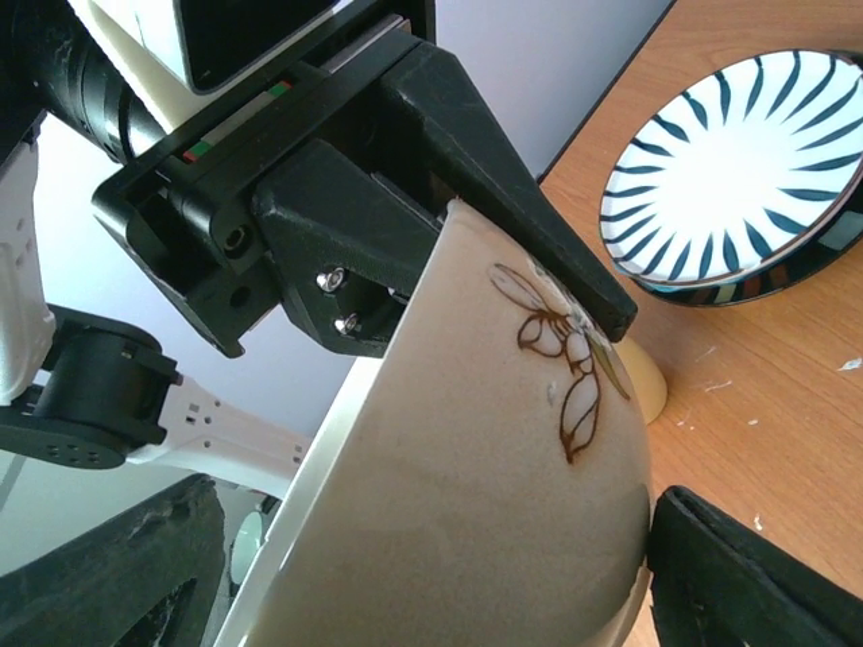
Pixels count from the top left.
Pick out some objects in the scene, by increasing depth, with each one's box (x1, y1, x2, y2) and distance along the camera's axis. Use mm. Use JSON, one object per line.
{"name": "black plate", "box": [634, 187, 863, 307], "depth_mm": 334}
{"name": "white striped plate", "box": [600, 50, 863, 287], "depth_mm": 400}

